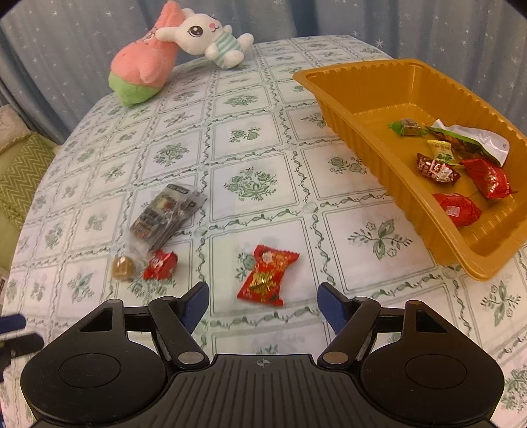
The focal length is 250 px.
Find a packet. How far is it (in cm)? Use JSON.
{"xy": [260, 287], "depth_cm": 16.7}
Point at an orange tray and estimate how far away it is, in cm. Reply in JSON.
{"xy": [359, 97], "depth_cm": 26.6}
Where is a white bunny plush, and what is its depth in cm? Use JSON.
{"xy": [200, 35], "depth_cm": 35.7}
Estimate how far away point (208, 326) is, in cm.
17.3
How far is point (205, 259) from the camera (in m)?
0.205
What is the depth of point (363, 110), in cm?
27.8
